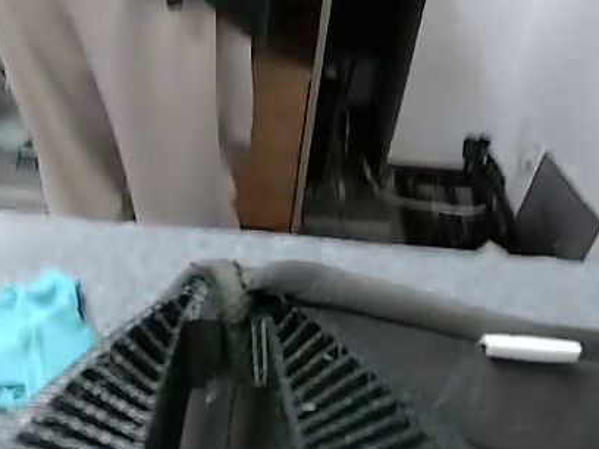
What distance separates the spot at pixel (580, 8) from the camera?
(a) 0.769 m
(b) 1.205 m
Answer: b
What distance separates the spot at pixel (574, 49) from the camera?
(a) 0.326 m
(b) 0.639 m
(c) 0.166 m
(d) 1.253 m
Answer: d
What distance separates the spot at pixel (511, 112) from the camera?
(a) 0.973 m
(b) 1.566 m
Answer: b
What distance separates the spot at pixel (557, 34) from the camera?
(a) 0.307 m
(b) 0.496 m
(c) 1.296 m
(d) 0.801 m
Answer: c
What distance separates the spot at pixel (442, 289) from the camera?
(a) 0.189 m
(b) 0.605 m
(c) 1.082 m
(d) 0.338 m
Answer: b
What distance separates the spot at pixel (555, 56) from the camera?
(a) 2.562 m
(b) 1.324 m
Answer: b
